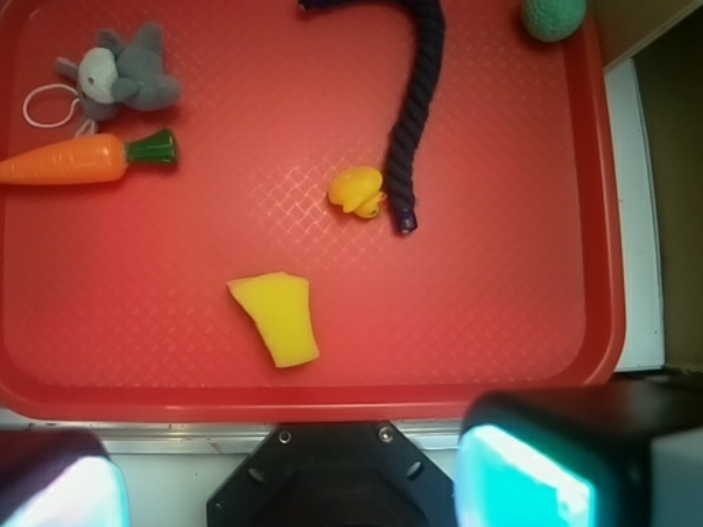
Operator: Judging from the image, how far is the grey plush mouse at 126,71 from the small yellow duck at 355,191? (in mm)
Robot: 162
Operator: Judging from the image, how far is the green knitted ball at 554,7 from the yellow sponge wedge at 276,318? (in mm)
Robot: 271
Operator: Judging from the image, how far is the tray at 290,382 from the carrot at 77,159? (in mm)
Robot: 191
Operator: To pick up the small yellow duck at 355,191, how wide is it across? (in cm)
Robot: 3.4
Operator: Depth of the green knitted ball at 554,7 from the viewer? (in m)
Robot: 0.276
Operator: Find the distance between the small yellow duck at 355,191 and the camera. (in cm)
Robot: 27.9
